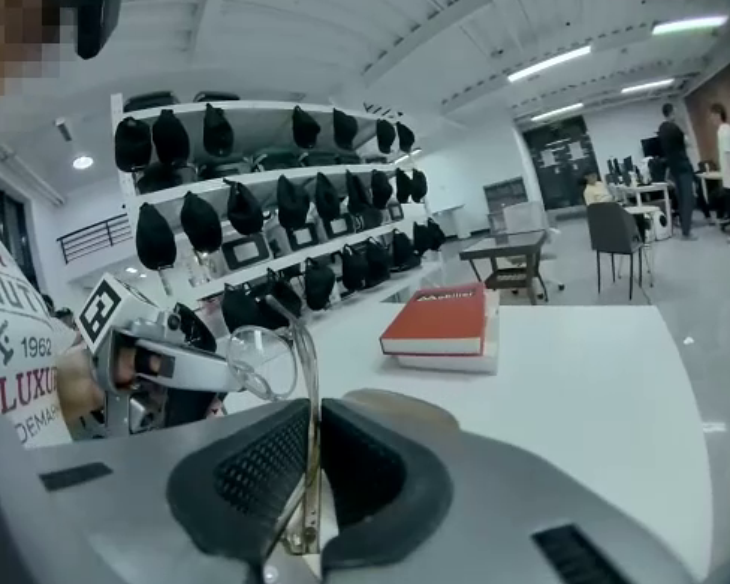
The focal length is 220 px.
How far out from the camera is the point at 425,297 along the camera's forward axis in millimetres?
534

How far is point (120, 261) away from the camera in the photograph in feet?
10.72

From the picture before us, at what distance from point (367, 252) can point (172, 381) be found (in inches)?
47.54

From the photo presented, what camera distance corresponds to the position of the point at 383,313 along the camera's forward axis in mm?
732

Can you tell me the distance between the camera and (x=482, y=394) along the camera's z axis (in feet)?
1.01

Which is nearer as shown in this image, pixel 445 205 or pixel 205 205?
pixel 205 205

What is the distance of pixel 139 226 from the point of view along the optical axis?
0.52 metres

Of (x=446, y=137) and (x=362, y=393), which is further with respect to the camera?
(x=446, y=137)

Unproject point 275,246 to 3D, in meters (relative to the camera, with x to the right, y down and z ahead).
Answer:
(-0.475, -0.248, 1.134)

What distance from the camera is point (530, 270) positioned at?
5.137ft

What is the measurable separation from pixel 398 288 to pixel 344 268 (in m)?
0.51

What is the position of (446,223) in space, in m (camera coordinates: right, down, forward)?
(1.948, -1.574, 5.191)

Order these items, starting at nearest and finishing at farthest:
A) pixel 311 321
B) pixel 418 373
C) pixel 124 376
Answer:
pixel 124 376 < pixel 418 373 < pixel 311 321

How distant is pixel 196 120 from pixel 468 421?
1386 mm

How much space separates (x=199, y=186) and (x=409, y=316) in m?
0.93

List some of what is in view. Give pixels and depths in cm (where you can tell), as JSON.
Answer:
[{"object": "case", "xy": [409, 409], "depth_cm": 24.6}, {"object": "lens", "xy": [256, 361]}]

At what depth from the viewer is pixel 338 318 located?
1202 mm

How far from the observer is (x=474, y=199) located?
458.6 centimetres
